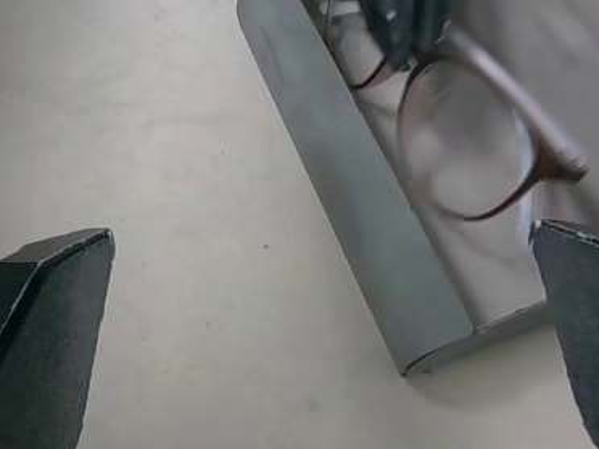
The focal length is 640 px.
> distance from camera to point column 503, row 37? (in cm) Digits only.
23.9
> So how far is point column 490, row 156 from point column 580, row 258? (in cm) Digits only.
13.8
> Estimate the camera's range to point column 160, row 41. (in cm) Digits only.
26.1
